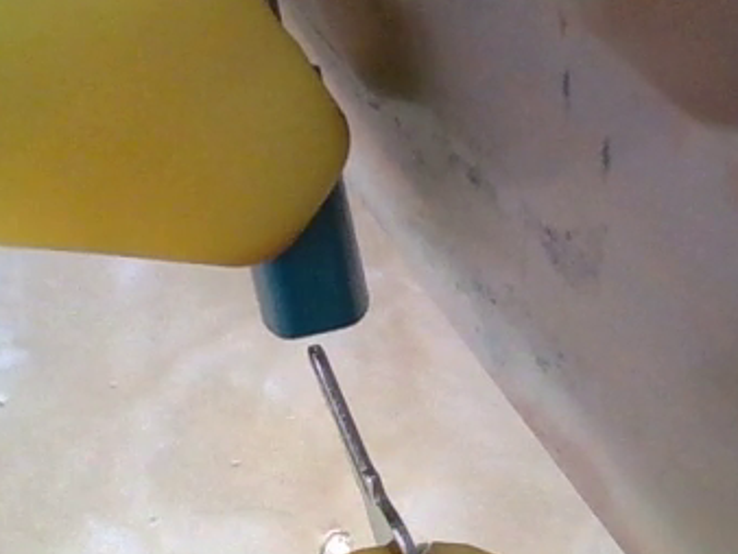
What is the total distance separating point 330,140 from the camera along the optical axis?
0.249 ft

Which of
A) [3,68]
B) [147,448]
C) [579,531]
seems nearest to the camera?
[3,68]

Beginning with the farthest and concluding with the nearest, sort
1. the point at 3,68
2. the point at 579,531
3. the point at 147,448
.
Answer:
the point at 147,448 → the point at 579,531 → the point at 3,68

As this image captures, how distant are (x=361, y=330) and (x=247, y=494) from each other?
34 millimetres

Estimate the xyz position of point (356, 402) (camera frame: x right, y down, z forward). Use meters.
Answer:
(-0.002, 0.021, 0.146)

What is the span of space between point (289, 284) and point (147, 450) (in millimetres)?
80

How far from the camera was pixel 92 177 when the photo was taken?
6.4cm

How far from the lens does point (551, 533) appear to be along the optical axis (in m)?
0.13

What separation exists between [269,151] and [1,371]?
0.12m

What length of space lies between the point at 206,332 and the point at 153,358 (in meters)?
0.01

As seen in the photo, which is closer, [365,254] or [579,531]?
[579,531]

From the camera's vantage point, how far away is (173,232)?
2.79 inches

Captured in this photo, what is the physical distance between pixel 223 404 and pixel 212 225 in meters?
0.08

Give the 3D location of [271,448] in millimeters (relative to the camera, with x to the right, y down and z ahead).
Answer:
(-16, 29, 146)

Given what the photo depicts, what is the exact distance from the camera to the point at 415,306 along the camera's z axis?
151 mm

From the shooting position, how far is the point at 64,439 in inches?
6.13

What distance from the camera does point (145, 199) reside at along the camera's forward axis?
2.65 inches

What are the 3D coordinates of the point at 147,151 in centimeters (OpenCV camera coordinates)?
(-1.7, -0.9, 6.5)

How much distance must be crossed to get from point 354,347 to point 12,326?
0.228ft

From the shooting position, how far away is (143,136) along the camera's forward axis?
64 mm

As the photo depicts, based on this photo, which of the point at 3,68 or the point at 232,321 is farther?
the point at 232,321

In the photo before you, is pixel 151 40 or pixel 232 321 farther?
pixel 232 321

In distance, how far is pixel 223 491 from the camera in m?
0.14
